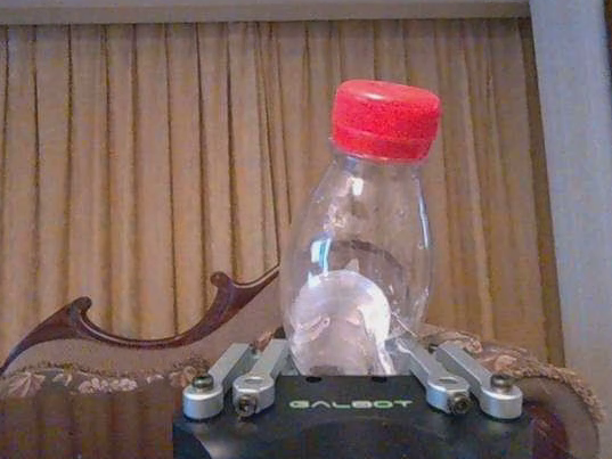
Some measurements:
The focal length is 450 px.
[request] need distance the spot at [57, 76] to the spot at [582, 19]
Measure in centimetres. Roughly is fine.
[reply] About 251 centimetres apart.
[request] Work out how far the spot at [57, 76] is from the camera's viewpoint. Measure in centimetres. Roughly is fine.
[reply] Depth: 239 centimetres.
[request] Measure how far the spot at [65, 211] and the spot at [570, 155] are from each other. Measure in centimetres. Roughly is fine.
[reply] ~244 centimetres
[request] I need to know: is the spot at [570, 155] nearer the camera than the spot at [102, 49] is? Write 1 for yes and 0 for no.
[reply] 1
[request] Are the camera and the spot at [301, 54] separated by more than 500 centimetres? Write 1 for yes and 0 for no.
[reply] 0
[request] Please report the distance between the lens and the spot at [582, 19]. Measure in centimetres. Roughly is fine.
[reply] Roughly 176 centimetres from the viewpoint.
[request] From the spot at [496, 161], how far is the spot at [102, 49]? Measure in centimetres. Roughly is fine.
[reply] About 224 centimetres.
